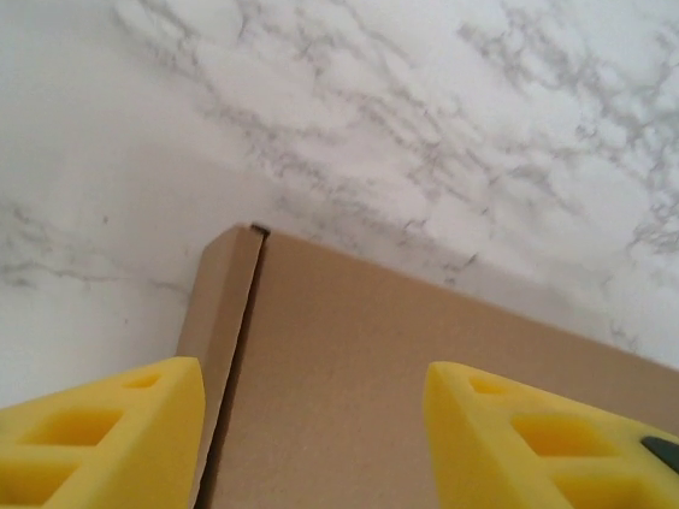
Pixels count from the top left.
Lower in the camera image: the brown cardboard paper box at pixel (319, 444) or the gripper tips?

In the camera image, the brown cardboard paper box at pixel (319, 444) appears lower than the gripper tips.

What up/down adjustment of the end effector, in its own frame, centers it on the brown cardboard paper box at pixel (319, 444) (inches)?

You'd move 2.0 in down.

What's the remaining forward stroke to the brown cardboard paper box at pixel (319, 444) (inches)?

That'd be 0.9 in.

